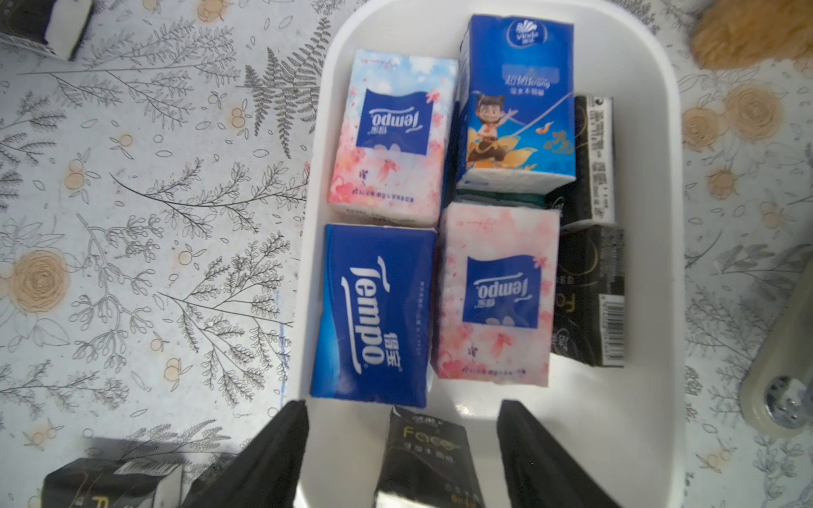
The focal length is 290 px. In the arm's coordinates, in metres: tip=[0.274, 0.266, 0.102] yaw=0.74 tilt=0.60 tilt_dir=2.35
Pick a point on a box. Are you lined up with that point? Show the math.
Box: pixel (647, 396)
Spot straight below the gripper: (405, 392)
Offset right in the picture ≈ 0.109 m
Offset up in the picture ≈ -0.004 m
Picture right, in the arm's axes = (cos(yaw), sin(yaw)) = (cos(0.74), sin(0.74)) = (0.738, 0.674)
Picture up, in the arm's axes = (-sin(yaw), cos(yaw)) = (-0.674, 0.738)
Move = offset right × picture right + offset up × picture up = 0.109 × (0.738, 0.674) + (-0.004) × (-0.674, 0.738) = (0.083, 0.071) m
New position = tip + move = (0.274, 0.266) + (0.083, 0.071) = (0.357, 0.337) m
Distance to move = √(0.083² + 0.071²) = 0.109 m
Lined up (within 0.02 m)? 0.109 ≥ 0.02, so no
